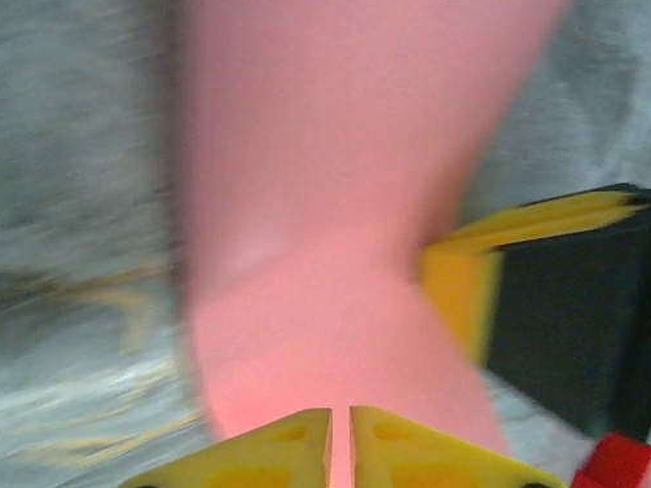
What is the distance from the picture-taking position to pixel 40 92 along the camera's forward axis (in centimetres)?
8.9

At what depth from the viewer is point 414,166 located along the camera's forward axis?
6.06 inches

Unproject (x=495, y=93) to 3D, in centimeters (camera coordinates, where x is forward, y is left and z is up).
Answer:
(16.8, -5.7, 5.0)

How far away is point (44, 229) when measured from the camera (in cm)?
9.6

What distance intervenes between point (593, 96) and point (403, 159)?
11.3cm

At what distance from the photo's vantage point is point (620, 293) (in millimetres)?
119

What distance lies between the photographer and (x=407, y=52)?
0.140m

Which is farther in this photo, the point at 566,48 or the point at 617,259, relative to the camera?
the point at 566,48

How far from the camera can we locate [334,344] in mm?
154

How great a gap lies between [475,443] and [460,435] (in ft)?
0.055

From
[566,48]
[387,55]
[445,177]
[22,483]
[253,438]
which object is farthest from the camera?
[566,48]

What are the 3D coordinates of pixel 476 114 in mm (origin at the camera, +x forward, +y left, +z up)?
(166, -50, 42)

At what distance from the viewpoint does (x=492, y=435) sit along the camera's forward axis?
0.785 ft

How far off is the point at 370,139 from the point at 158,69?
6.1cm

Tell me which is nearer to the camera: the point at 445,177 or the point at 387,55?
the point at 387,55

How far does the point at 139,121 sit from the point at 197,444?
0.273 feet

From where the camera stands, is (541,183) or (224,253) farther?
(541,183)

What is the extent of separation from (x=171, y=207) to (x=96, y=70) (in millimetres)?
31

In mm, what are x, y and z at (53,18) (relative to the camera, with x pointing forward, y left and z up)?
(88, 47, 39)

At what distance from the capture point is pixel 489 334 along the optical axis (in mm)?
140

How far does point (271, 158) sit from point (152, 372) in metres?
0.057

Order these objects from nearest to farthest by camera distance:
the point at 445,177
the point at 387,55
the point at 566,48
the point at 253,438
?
the point at 253,438 → the point at 387,55 → the point at 445,177 → the point at 566,48

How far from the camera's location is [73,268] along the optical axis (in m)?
0.101
